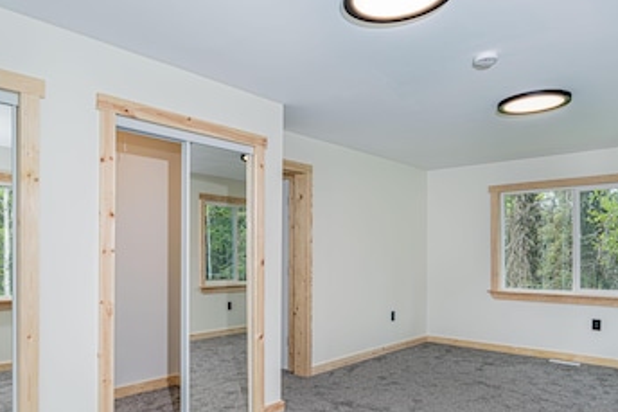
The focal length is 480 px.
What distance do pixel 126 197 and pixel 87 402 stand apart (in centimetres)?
188

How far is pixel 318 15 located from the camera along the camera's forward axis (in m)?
2.56

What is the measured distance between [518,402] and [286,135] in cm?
318

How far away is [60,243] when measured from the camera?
7.70ft

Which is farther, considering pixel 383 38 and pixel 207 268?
pixel 207 268

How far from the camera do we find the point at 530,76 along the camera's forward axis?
359 centimetres

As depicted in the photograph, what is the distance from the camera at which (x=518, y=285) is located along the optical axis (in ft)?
21.5

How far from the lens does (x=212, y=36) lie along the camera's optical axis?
2712 mm

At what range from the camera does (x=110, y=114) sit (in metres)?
2.66

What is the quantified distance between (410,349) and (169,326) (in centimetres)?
356

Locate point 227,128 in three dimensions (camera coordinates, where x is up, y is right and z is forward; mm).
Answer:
(538, -611, 3405)

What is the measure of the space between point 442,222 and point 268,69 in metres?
4.53

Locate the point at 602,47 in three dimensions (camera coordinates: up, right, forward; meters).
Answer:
(0.88, 1.63, 3.19)

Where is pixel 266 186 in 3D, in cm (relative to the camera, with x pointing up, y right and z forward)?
(14, -36, 369)

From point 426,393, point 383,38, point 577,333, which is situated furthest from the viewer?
point 577,333

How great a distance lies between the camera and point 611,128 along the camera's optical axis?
5157 millimetres

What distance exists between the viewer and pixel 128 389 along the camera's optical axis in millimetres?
3809

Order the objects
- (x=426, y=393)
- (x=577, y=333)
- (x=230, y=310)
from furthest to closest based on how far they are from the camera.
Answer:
(x=577, y=333) > (x=426, y=393) > (x=230, y=310)

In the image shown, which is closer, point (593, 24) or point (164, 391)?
point (593, 24)

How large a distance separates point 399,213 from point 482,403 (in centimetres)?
284

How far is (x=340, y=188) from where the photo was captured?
5.53m

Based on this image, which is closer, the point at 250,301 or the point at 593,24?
the point at 593,24

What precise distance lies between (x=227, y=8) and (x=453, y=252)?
17.5 feet
